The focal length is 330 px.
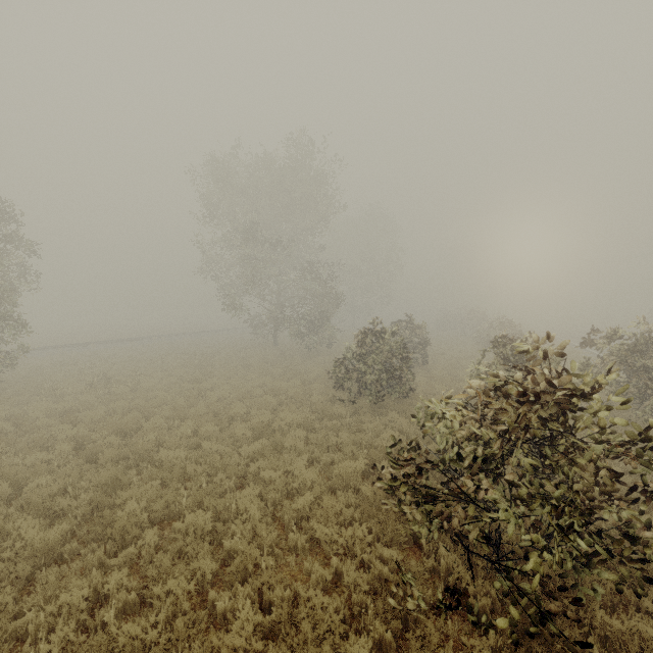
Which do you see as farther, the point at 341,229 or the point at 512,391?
the point at 341,229

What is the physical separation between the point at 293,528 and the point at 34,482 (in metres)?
6.35

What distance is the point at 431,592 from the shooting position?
15.8 ft

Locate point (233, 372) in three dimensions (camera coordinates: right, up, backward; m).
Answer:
(-5.75, -2.86, -20.12)

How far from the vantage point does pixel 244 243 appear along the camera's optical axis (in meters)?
22.0

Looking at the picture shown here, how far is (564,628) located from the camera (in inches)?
166

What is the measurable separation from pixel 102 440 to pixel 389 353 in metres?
9.99

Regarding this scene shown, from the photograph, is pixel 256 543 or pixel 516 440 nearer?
pixel 516 440

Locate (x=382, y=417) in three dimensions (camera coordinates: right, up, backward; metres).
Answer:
(2.05, -3.36, -12.01)

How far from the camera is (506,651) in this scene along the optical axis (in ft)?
12.7

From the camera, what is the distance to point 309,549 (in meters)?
6.09

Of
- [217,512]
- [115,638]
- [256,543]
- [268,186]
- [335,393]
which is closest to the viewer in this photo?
[115,638]

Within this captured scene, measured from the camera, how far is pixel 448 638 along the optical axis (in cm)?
445

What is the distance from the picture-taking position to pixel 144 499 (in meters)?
6.98

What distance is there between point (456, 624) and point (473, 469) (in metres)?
2.26

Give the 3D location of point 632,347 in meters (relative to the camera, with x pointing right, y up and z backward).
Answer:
(9.88, -0.68, -10.55)

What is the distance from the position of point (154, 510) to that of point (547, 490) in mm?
7139

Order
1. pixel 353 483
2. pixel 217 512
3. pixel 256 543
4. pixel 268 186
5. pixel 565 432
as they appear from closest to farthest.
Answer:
pixel 565 432 < pixel 256 543 < pixel 217 512 < pixel 353 483 < pixel 268 186

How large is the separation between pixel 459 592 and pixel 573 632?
1.42 m

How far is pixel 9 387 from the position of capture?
16.7 metres

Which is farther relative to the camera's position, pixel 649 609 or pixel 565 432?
pixel 649 609

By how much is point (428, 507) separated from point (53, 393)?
58.7ft
